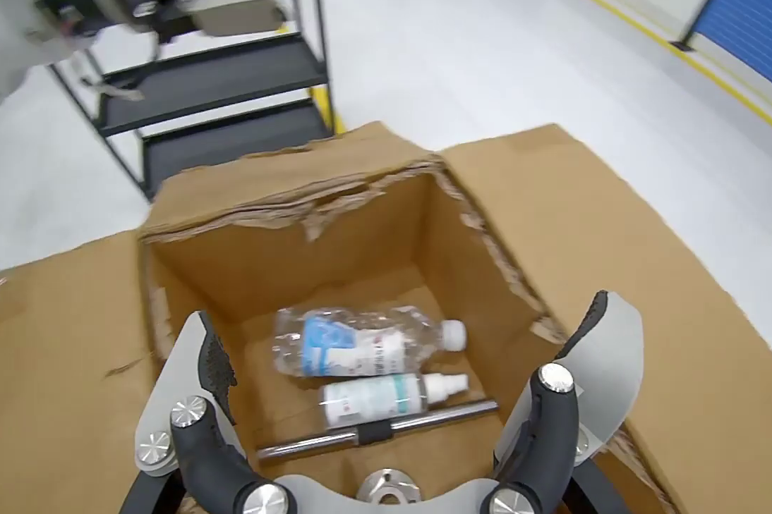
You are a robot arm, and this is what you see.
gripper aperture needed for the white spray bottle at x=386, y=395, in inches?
1.5 inches.
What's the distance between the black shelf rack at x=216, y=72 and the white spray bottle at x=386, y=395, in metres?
1.419 metres.
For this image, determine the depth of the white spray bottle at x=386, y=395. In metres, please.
0.300 metres.
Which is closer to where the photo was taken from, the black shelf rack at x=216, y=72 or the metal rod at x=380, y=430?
The metal rod.
